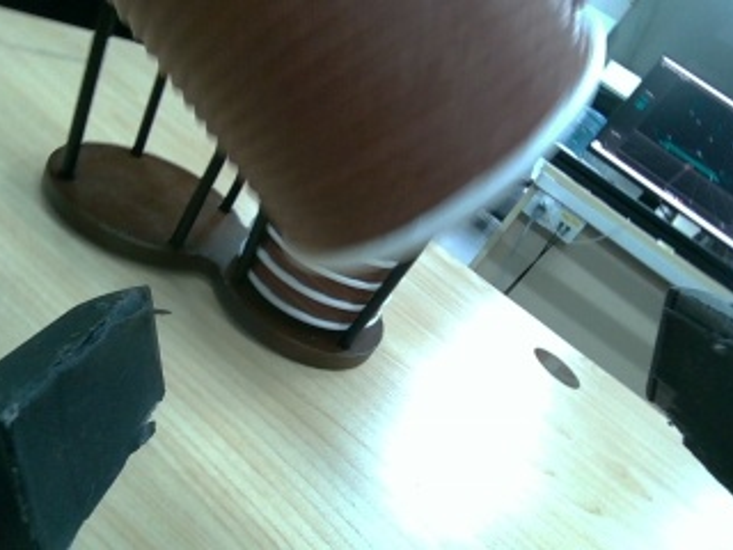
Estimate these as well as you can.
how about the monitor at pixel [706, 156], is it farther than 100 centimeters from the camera yes
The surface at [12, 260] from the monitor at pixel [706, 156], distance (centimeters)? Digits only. 194.2
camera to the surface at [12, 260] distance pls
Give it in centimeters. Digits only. 20.4
